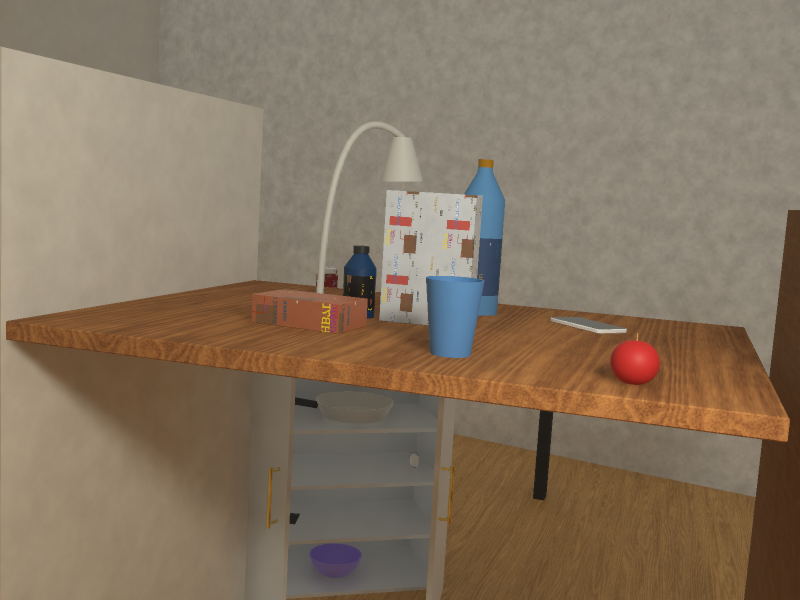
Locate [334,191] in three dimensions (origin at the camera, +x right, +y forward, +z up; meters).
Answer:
(-0.129, 1.714, 0.214)

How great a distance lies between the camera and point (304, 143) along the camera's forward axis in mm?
4664

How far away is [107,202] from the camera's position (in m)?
1.57

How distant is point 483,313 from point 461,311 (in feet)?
1.62

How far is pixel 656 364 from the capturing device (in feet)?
3.73

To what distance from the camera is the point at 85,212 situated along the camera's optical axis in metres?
1.52

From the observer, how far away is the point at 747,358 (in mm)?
1422

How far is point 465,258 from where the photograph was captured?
1540mm

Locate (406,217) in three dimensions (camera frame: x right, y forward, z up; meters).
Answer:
(0.012, 1.562, 0.148)

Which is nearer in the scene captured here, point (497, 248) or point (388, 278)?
point (388, 278)

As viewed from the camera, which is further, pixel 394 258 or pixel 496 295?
pixel 496 295

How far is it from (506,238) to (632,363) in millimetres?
3023

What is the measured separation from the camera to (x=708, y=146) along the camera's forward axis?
363.7 centimetres

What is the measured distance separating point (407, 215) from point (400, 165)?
0.847 feet

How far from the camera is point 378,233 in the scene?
4.48m

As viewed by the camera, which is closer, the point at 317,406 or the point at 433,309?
the point at 433,309

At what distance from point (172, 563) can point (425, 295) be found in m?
0.87
